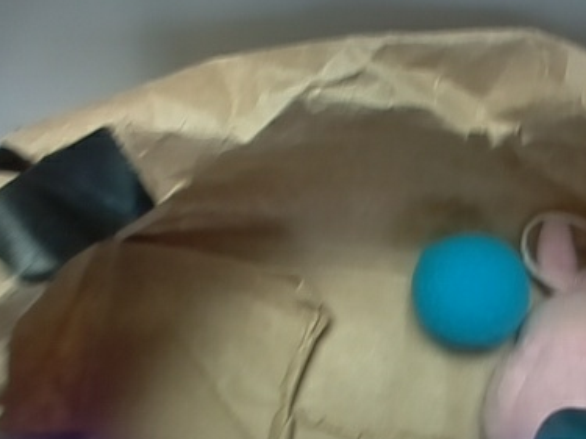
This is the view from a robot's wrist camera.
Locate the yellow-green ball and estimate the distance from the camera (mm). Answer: I can't find the yellow-green ball in this picture.
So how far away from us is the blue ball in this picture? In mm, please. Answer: 167mm
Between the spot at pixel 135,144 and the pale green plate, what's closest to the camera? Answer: I can't see the pale green plate here.
